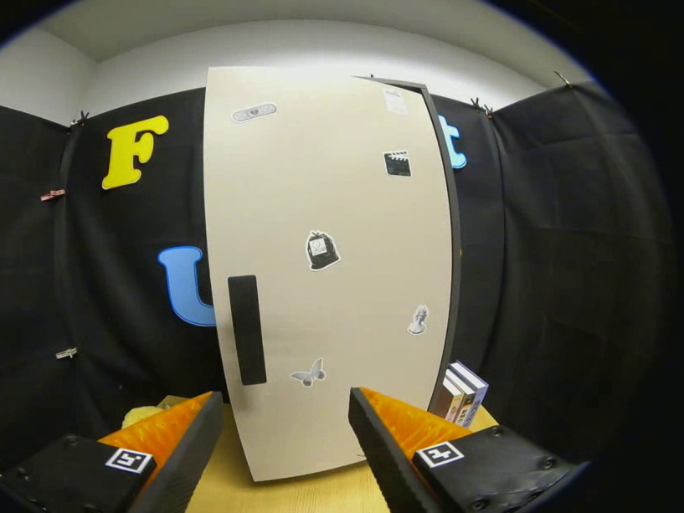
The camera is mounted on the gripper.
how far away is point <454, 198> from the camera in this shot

Approximately 15.7 in

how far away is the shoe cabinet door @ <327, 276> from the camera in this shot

Approximately 12.6 in

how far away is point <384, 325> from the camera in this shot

Approximately 14.1 in

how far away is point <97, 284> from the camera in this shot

Approximately 24.9 in

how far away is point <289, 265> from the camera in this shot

Approximately 11.8 in

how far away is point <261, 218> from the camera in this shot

Approximately 11.2 in

